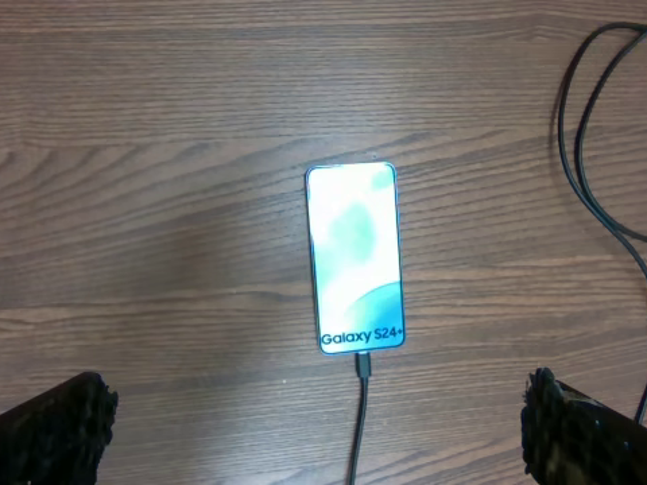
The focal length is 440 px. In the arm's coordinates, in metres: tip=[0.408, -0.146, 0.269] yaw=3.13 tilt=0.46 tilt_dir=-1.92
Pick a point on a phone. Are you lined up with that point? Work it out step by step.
Phone: at (353, 217)
Spot straight below the gripper: (268, 275)
Gap right in the picture ≈ 0.070 m
Gap up in the picture ≈ 0.050 m
Picture right, in the arm's axes = (cos(yaw), sin(yaw)) = (cos(3.13), sin(3.13)) = (-1.000, 0.012)
Picture up, in the arm's axes = (-sin(yaw), cos(yaw)) = (-0.012, -1.000)
Move = gap right * picture right + gap up * picture up = 0.070 * (-1.000, 0.012) + 0.050 * (-0.012, -1.000) = (-0.071, -0.049) m
New position = tip + move = (0.408, -0.146) + (-0.071, -0.049) = (0.337, -0.195) m
Distance to move = sqrt((-0.071)^2 + (-0.049)^2) = 0.086 m
Lined up (within 0.02 m)? 0.086 >= 0.02, so no
